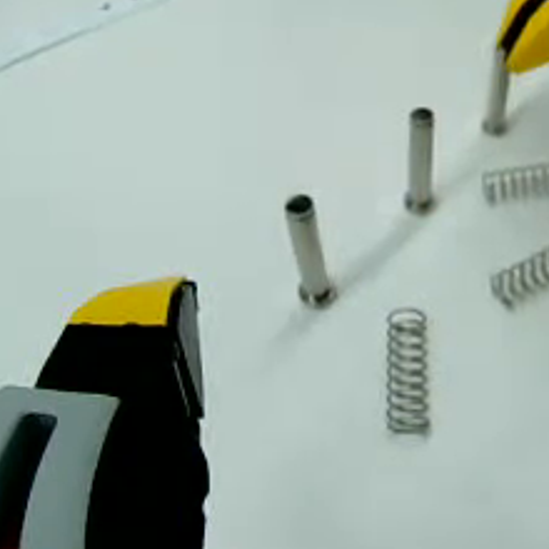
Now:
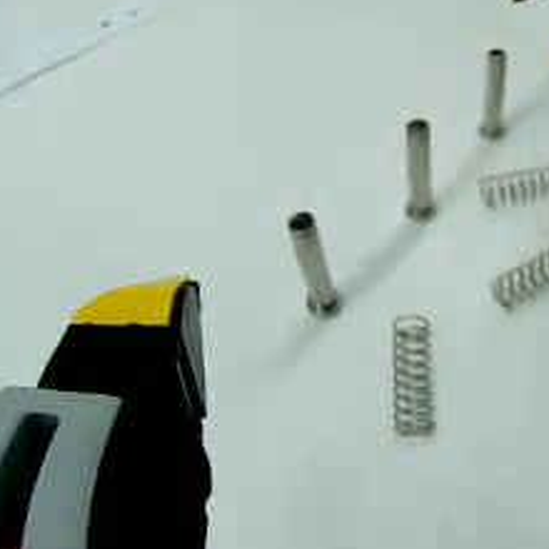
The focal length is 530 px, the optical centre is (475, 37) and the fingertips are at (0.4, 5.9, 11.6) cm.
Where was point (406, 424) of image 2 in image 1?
[400, 422]
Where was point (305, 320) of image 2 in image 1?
[299, 310]
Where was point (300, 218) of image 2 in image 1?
[298, 201]
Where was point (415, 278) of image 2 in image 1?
[413, 271]
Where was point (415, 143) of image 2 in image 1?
[418, 133]
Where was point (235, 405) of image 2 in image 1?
[231, 397]
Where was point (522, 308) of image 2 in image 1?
[523, 305]
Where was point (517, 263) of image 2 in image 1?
[518, 259]
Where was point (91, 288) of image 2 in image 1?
[88, 288]
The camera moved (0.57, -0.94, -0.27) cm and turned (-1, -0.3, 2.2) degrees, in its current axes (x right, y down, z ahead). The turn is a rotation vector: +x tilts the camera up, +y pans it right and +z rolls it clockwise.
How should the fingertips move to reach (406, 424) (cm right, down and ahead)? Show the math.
In image 1: (400, 422)
Lens distortion: too large to triangulate
Estimated depth: about 16.7 cm
Right of the camera: about -2.7 cm
Down from the camera: about 15.3 cm
From the fingertips = (right, down, depth) - fingertips = (-2.7, 15.3, 16.7) - (0.4, 5.9, 11.6) = (-3.1, 9.4, 5.1) cm
Between the fingers? no
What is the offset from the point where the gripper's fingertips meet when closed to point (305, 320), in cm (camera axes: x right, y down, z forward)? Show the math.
In image 1: (299, 310)
Lens distortion: too large to triangulate
Estimated depth: about 20.8 cm
Right of the camera: about -7.8 cm
Down from the camera: about 13.0 cm
From the fingertips = (right, down, depth) - fingertips = (-7.8, 13.0, 20.8) - (0.4, 5.9, 11.6) = (-8.2, 7.1, 9.2) cm
Between the fingers? no
